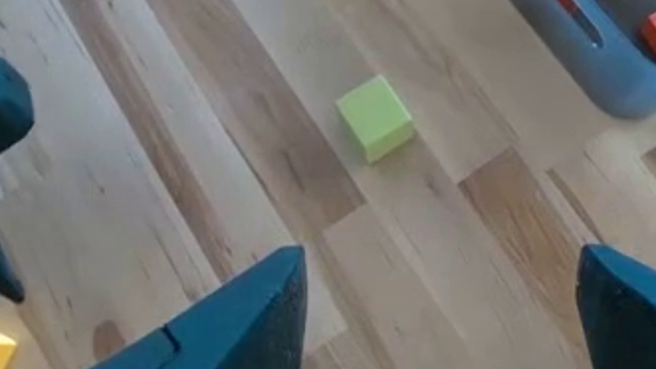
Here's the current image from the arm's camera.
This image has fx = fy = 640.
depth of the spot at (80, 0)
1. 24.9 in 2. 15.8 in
2
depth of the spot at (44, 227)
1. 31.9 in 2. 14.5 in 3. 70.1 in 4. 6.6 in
2
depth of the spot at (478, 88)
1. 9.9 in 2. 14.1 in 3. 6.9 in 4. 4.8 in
2
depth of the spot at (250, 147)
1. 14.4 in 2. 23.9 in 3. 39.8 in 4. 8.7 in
1
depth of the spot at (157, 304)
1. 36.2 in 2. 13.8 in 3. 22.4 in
2
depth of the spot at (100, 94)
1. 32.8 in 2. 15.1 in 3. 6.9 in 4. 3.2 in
2
